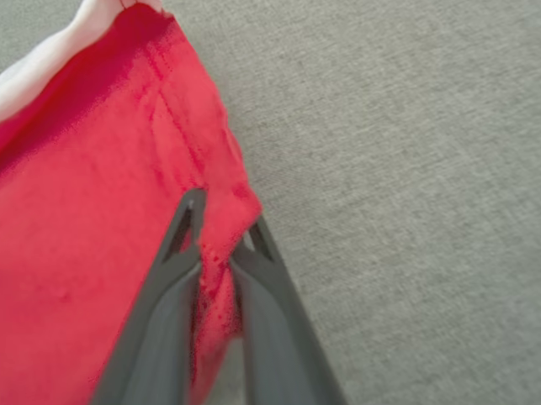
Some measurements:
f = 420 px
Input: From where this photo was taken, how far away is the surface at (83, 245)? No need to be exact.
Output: ~125mm
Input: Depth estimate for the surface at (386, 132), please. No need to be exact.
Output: ~143mm
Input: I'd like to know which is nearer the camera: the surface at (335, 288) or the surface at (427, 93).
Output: The surface at (335, 288)
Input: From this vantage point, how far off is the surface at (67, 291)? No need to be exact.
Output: ~118mm
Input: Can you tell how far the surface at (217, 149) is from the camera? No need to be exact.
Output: ~125mm
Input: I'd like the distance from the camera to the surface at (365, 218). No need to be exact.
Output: ~130mm
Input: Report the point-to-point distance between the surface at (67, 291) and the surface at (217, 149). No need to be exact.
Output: ~62mm
